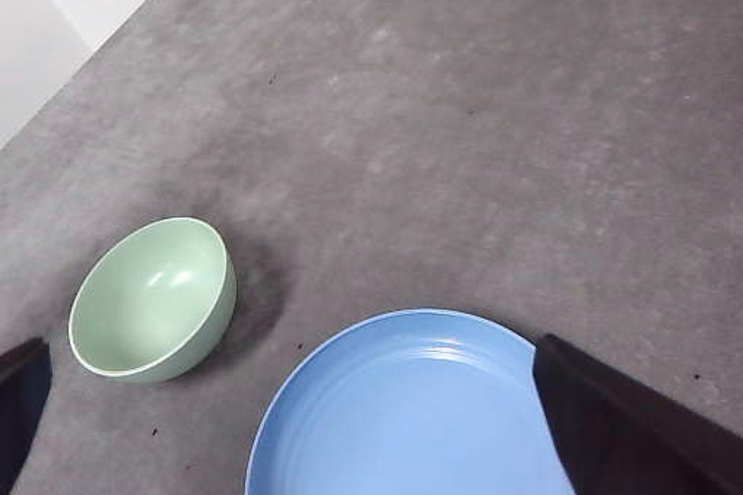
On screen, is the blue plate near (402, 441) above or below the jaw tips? below
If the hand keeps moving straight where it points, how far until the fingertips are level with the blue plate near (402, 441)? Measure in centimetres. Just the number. 21.1
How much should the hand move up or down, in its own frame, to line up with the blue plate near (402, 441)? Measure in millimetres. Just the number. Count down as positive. +206
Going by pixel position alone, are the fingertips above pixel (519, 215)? no
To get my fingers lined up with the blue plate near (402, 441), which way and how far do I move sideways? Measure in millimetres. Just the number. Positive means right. +65
